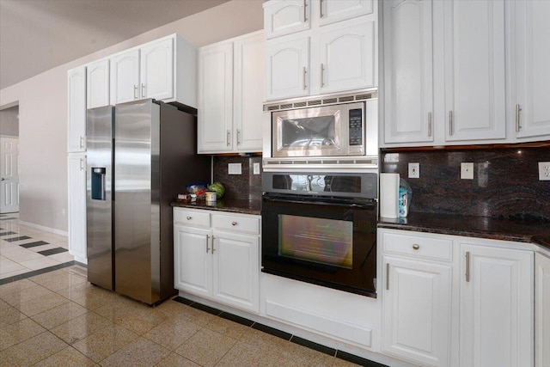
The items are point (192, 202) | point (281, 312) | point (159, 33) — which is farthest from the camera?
point (159, 33)

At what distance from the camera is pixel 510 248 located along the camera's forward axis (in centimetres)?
134

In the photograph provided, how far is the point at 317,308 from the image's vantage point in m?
1.88

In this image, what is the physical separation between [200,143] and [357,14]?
5.74ft

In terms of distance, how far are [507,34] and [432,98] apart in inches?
19.2

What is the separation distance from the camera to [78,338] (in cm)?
192

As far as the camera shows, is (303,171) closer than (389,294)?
No

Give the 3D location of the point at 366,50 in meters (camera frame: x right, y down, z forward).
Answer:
(0.60, -0.87, 1.73)

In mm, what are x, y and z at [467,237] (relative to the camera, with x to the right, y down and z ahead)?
(1035, 292, 1424)

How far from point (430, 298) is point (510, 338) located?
38 cm

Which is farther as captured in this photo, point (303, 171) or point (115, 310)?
point (115, 310)

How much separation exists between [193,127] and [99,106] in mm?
1248

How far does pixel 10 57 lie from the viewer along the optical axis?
430 centimetres

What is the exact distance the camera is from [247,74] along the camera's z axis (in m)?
2.43

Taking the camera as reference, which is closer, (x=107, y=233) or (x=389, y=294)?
(x=389, y=294)

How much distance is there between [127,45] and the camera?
381 centimetres

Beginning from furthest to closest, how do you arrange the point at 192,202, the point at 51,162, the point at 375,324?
the point at 51,162 → the point at 192,202 → the point at 375,324

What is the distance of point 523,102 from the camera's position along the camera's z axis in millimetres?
1505

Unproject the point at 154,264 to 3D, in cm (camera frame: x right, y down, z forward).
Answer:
(-107, 71, 234)

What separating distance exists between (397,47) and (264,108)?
3.36ft

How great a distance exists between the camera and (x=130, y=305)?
2400 millimetres

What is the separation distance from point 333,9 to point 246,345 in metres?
2.44

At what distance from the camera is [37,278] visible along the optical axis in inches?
118
